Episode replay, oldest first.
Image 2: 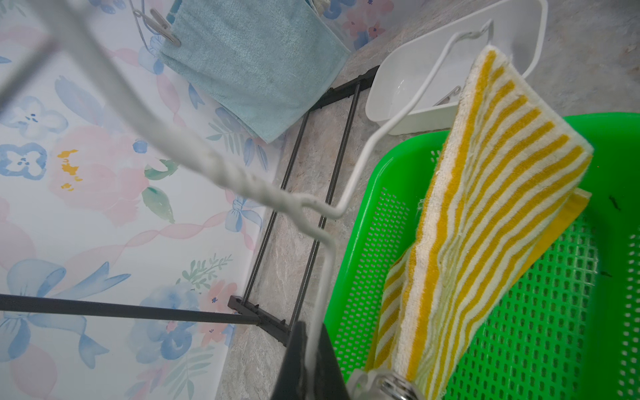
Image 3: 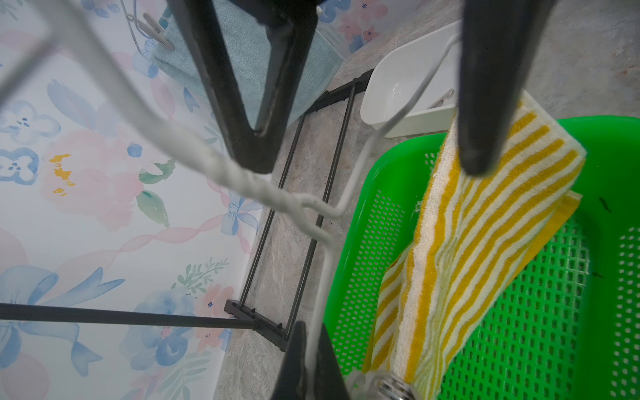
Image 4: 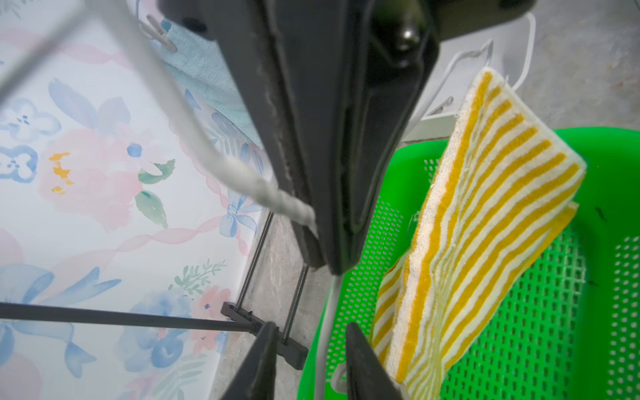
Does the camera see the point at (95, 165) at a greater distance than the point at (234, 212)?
no
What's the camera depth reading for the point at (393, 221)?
34.0 centimetres
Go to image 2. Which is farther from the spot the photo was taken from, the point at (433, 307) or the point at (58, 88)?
the point at (58, 88)
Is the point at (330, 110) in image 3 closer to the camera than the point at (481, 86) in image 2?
no
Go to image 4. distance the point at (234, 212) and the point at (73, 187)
32.0 centimetres
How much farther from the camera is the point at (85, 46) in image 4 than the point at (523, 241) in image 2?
23.6 centimetres
